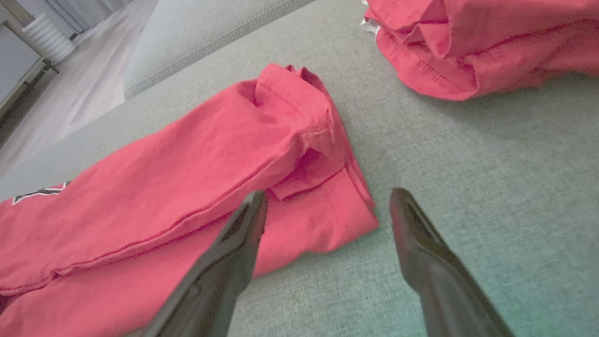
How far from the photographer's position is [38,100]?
2.407 meters

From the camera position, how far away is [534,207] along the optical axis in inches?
4.67

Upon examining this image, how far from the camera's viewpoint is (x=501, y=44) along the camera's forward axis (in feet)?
0.430

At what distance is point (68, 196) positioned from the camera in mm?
240

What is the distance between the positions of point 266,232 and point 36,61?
3.257 meters

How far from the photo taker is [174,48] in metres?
0.541

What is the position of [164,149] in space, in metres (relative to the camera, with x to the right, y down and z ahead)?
(-0.087, -0.012, 0.207)

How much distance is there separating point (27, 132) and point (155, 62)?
2024mm

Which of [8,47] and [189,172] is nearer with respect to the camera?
[189,172]

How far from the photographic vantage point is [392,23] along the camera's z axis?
195 millimetres

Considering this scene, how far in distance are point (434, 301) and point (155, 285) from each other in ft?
0.506

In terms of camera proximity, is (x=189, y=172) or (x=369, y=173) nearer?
(x=369, y=173)

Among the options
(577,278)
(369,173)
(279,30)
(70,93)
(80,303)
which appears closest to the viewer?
(577,278)

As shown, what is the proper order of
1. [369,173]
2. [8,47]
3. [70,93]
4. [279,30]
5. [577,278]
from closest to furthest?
[577,278] < [369,173] < [279,30] < [70,93] < [8,47]

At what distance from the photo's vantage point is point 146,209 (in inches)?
7.80

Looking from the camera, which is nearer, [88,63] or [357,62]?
[357,62]

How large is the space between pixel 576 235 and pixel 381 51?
16.1cm

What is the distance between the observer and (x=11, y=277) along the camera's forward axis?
217mm

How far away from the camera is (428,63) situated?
0.548ft

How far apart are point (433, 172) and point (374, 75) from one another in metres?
0.088

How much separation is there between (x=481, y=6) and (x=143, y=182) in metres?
0.211

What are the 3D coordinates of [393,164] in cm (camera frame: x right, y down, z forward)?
(4.9, -0.2, 15.7)

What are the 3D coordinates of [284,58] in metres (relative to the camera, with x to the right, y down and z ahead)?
(-0.013, -0.095, 0.269)
